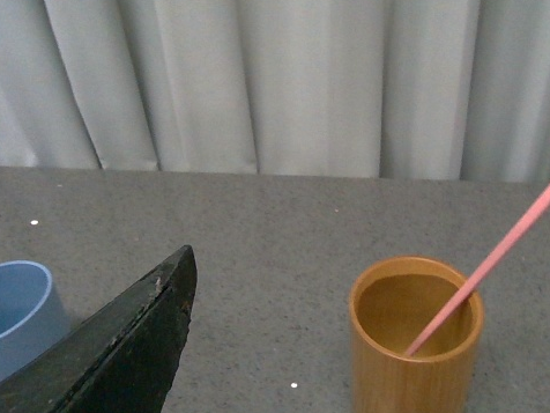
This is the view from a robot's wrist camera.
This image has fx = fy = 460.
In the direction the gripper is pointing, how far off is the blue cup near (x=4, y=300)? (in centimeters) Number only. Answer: 17.3
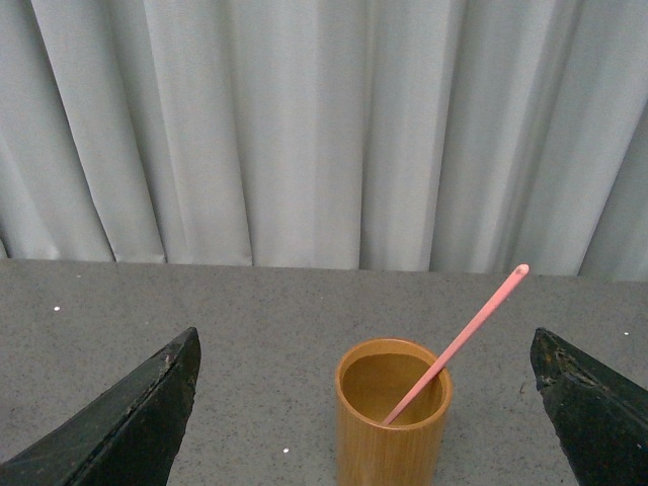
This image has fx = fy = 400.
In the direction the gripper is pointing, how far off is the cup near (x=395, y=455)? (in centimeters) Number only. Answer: 8.8
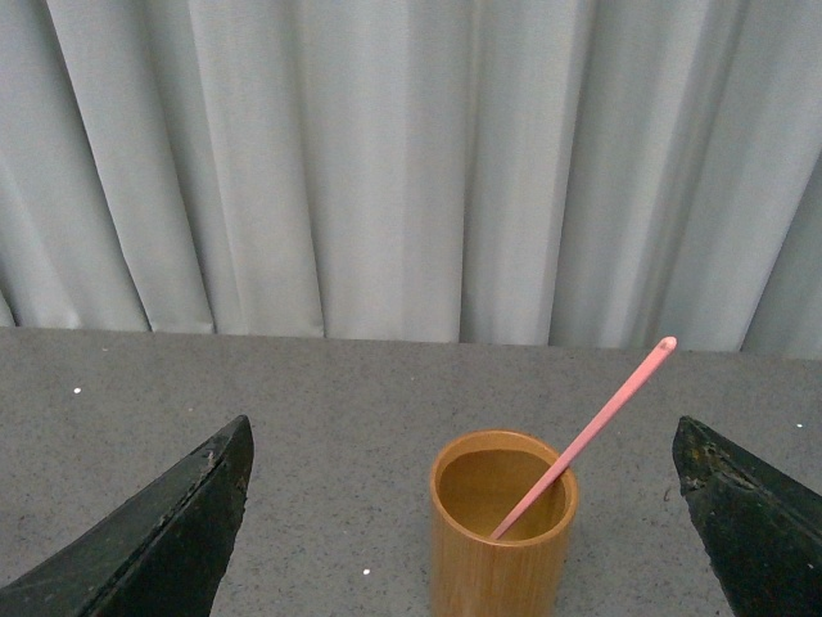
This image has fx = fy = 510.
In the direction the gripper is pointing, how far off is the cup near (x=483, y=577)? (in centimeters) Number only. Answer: 9.0
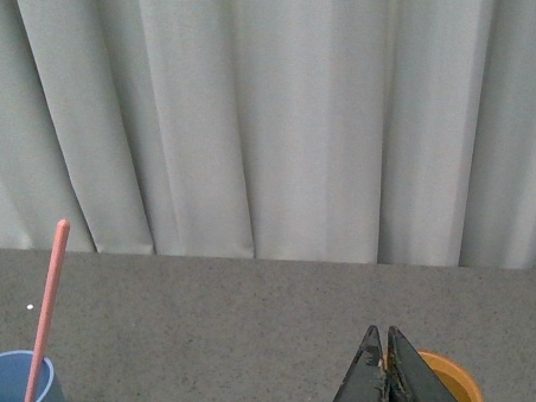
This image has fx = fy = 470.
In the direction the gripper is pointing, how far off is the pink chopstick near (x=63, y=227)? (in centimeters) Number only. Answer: 20.6
